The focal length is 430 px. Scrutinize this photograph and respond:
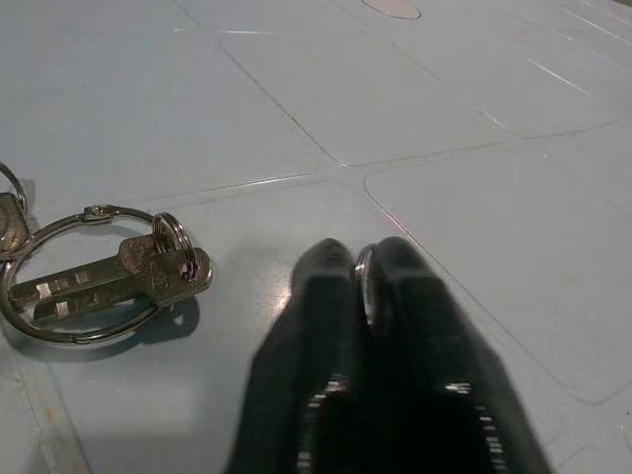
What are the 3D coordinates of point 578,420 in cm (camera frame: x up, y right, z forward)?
(-4.4, 6.3, 10.2)

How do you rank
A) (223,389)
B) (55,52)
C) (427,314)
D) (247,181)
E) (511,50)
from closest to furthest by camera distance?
(427,314)
(223,389)
(247,181)
(55,52)
(511,50)

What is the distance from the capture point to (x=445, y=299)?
0.071m

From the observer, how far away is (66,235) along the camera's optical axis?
10.6 centimetres

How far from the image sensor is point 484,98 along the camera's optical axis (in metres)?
0.221

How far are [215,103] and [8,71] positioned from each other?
0.068 meters

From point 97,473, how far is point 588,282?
0.145m

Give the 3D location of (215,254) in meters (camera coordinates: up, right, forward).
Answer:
(-0.004, -0.026, 0.111)

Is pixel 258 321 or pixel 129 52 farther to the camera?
pixel 129 52

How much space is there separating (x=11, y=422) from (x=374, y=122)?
15.1 cm

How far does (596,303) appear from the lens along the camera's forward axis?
0.435 feet

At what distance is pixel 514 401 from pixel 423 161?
117 mm

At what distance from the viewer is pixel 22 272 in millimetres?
97

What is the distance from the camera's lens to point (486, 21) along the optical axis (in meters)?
0.323

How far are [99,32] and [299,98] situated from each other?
3.44 inches

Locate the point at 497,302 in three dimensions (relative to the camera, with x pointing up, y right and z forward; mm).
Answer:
(-19, 53, 123)

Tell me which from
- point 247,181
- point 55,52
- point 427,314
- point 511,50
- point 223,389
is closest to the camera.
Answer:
point 427,314

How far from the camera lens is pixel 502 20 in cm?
33.7

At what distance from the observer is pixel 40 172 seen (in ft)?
0.388

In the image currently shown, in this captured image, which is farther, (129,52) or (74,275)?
(129,52)

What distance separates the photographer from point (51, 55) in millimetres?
158

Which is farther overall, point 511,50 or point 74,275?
point 511,50

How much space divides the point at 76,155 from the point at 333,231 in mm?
79
